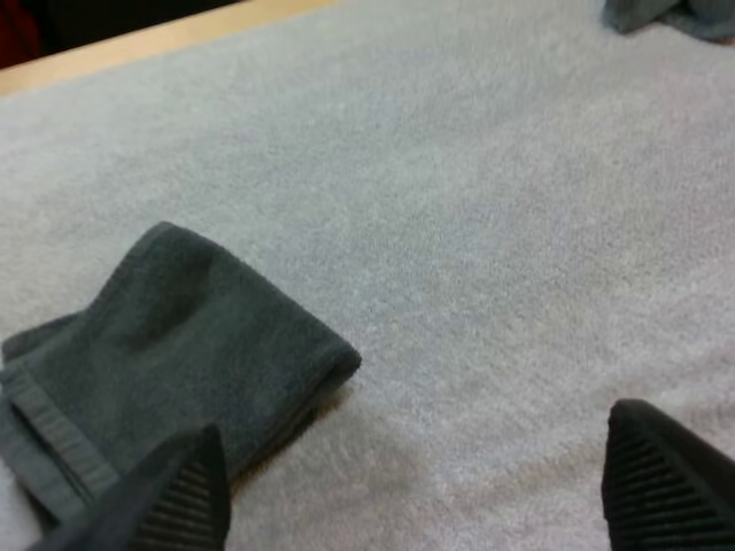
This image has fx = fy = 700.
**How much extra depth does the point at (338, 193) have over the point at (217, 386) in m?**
0.143 m

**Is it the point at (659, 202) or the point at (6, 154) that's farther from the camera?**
the point at (6, 154)

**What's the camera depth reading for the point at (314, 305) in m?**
0.418 m

